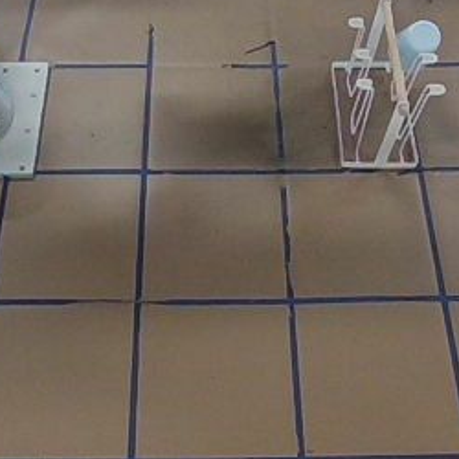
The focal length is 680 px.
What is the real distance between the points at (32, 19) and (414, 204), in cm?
82.4
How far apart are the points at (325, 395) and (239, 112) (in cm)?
52.8
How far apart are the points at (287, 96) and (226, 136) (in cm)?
14.4
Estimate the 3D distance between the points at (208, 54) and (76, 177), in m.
0.362
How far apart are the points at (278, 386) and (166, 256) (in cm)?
27.2
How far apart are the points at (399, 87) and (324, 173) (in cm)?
20.5
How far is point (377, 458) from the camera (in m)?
0.948
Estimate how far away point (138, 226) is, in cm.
113.0
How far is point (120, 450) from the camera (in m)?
0.953
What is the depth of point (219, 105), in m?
1.258
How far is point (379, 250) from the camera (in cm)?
110.3
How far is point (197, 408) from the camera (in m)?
0.983
